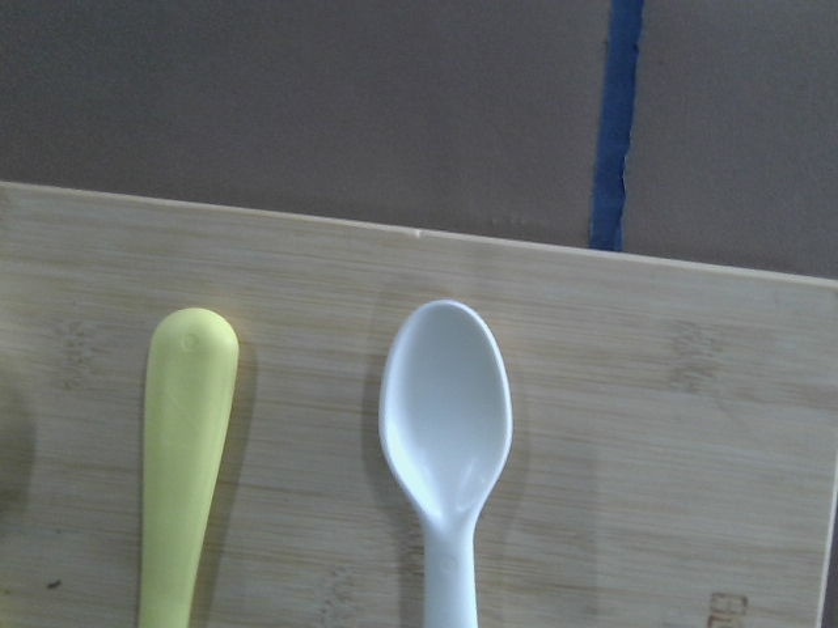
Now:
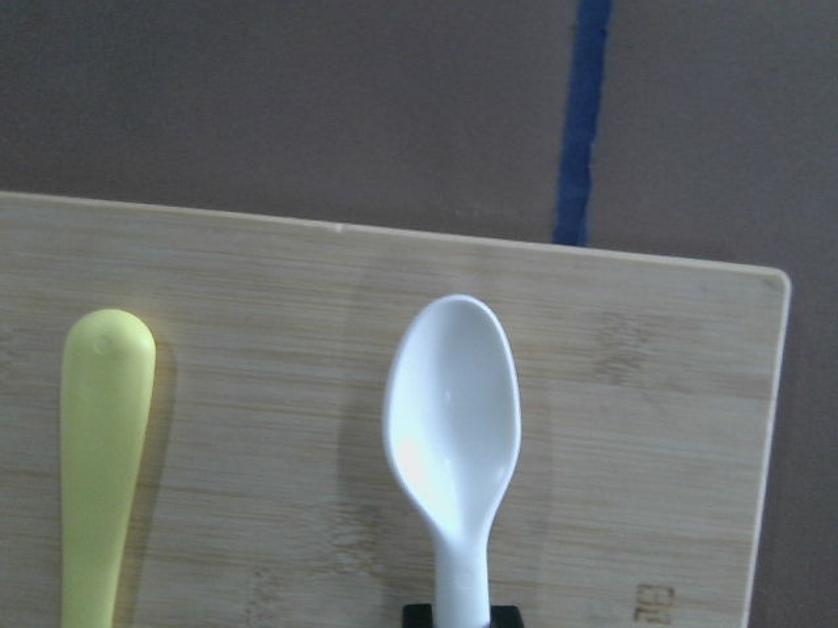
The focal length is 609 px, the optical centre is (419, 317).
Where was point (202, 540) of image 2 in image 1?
[278, 539]
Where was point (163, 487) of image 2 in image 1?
[241, 485]
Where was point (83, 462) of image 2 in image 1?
[166, 458]
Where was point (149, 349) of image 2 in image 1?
[233, 348]
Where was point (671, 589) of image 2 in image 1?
[744, 598]
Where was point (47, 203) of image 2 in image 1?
[136, 203]
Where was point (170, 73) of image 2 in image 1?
[256, 80]
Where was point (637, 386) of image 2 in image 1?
[712, 394]
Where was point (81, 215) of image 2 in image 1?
[169, 215]
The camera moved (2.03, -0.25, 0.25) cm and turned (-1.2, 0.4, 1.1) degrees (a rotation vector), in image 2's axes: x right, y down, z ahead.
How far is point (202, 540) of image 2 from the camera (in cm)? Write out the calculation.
Match in image 1: (278, 539)
Lens distortion: small
Corrected for the turn = (278, 539) rotated by (1.2, -0.4, -1.1) degrees = (279, 528)
Parallax in x = 279 - 202 = 77 px
Pixels from centre = 279 - 419 = -140 px
Depth = (focal length · move right - pixels from centre · move ahead) / parallax = (609 · 2.03 - (-140) · 0.25) / 77 = (1236.27 - (-35)) / 77 = 1271.27 / 77 = 16.5 cm
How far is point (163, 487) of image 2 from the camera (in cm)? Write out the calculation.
Match in image 1: (241, 485)
Lens distortion: small
Corrected for the turn = (241, 485) rotated by (1.2, -0.4, -1.1) degrees = (241, 475)
Parallax in x = 241 - 163 = 78 px
Pixels from centre = 241 - 419 = -178 px
Depth = (focal length · move right - pixels from centre · move ahead) / parallax = (609 · 2.03 - (-178) · 0.25) / 78 = (1236.27 - (-44.5)) / 78 = 1280.77 / 78 = 16.4 cm
